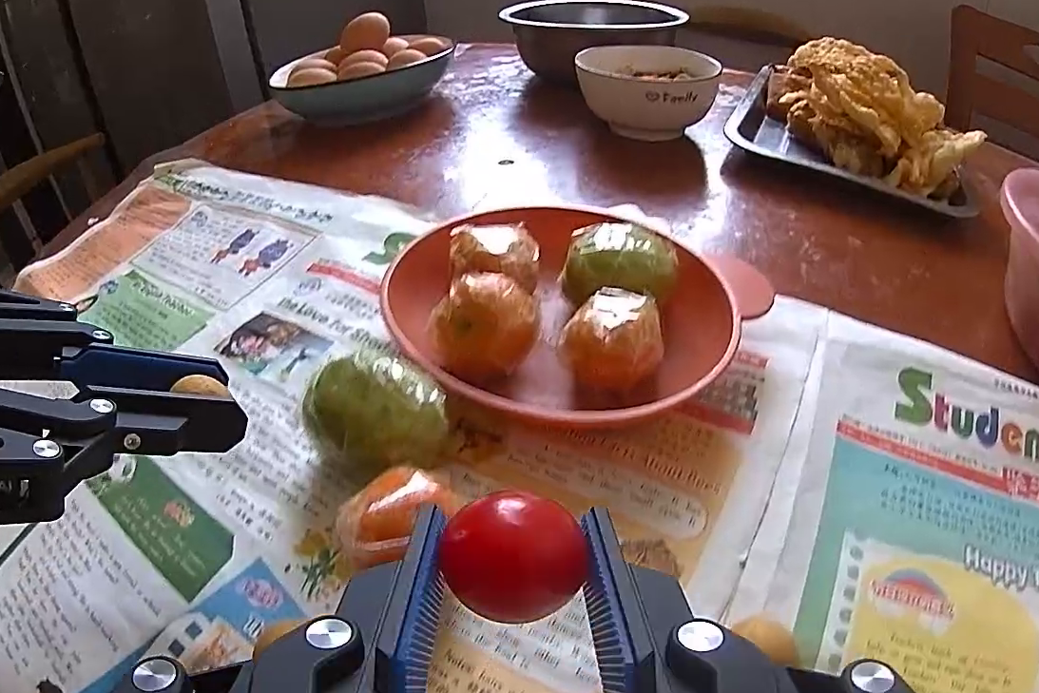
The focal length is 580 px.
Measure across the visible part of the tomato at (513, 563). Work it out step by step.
Real size ~ 2.6 cm
Edge pixels: (513, 491), (513, 623)
Size in pixels = 623 - 491 = 132 px
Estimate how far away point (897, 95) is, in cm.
32.6
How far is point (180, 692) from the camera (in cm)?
6.2
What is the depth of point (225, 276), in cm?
31.8
